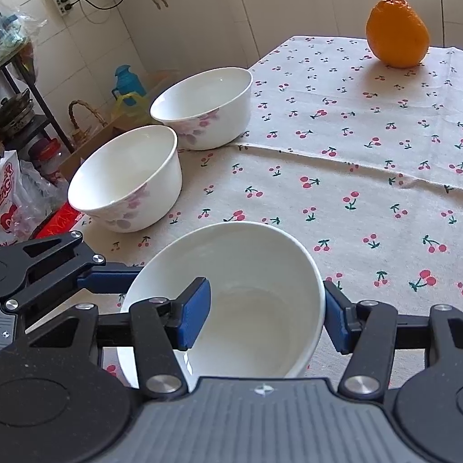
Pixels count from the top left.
Q: Which thirds line could the orange at pixel (396, 33) reach without crossing the centre of the frame: right or left? Answer in JSON.
A: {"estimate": "right"}
Q: If the orange at pixel (396, 33) were nudged away from the picture's centre line, which way would it travel, right or left? Answer in JSON.
A: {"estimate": "right"}
